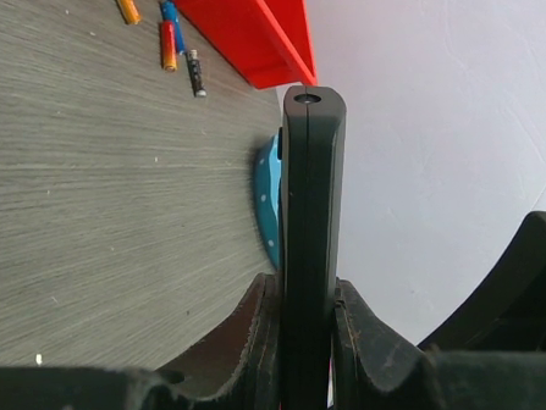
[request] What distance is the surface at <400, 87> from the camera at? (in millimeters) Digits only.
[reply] 701
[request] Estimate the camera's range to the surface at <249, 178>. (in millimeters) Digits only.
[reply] 539
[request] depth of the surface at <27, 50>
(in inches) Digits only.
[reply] 10.5
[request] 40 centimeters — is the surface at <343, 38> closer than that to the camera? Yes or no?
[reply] no
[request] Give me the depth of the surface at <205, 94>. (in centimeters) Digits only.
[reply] 45.5
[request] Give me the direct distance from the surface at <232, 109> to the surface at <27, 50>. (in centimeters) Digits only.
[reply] 27.9
